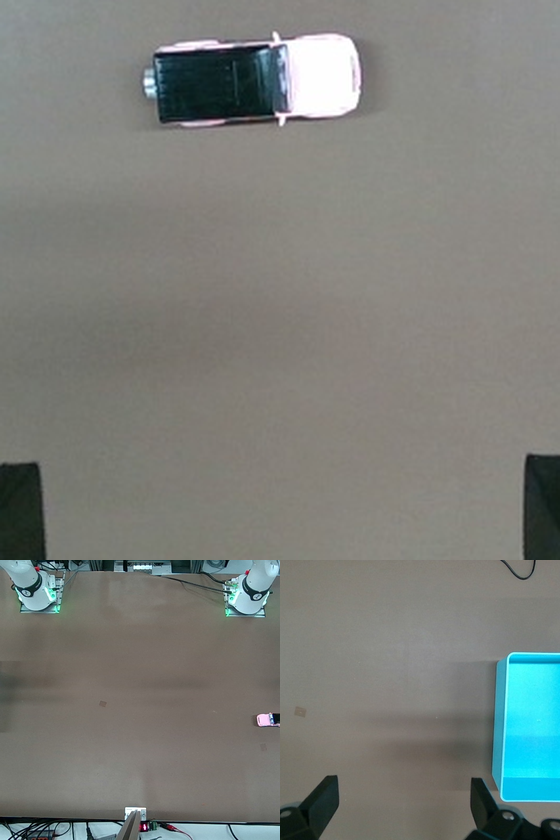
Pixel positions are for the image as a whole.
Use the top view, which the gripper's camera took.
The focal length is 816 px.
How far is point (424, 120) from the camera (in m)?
0.533
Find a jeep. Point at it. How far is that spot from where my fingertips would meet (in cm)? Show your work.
Where the fingertips would meet: at (289, 473), depth ≈ 16.4 cm
Jeep: at (256, 82), depth ≈ 49.7 cm
Ahead = object depth - fingertip depth = 49.7 - 16.4 = 33.3 cm
Right of the fingertips ≈ -4.0 cm
Down from the fingertips ≈ -11.3 cm
Distance = √(ahead² + right² + down²) = √(33.3² + (-4.0)² + (-11.3)²) = 35.4 cm
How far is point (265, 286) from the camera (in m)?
0.551
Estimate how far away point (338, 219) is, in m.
0.543
